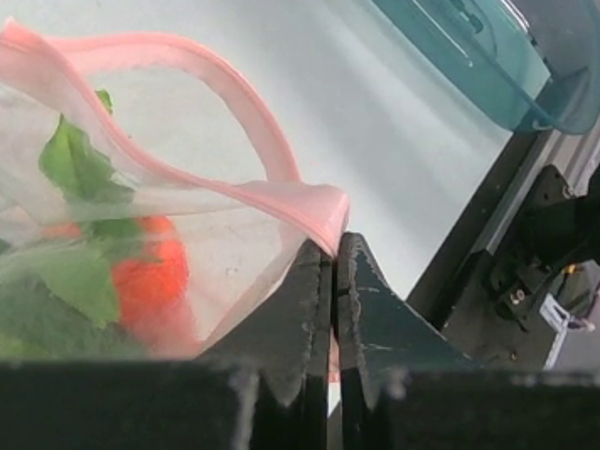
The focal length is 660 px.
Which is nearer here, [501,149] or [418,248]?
[418,248]

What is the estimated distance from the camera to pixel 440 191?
1.974ft

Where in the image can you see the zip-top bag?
(14,145)

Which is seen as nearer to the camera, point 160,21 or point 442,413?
point 442,413

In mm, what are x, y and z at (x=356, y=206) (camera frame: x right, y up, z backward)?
(46, 16, -534)

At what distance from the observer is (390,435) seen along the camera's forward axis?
3.6 cm

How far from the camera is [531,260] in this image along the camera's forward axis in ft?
2.088

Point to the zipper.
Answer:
(160, 63)

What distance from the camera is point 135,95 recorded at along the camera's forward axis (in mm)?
437

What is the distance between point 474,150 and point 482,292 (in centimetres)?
14.8

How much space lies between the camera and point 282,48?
0.532 metres

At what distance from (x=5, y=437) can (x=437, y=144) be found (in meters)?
0.606

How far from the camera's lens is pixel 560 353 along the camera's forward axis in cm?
64.0

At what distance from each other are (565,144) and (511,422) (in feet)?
2.568

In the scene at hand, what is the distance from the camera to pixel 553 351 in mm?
632

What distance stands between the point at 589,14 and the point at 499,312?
1.246 ft

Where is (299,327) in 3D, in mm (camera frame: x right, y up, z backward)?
(0, -14, -94)

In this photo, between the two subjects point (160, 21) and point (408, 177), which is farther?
point (408, 177)

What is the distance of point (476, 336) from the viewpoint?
1.870ft
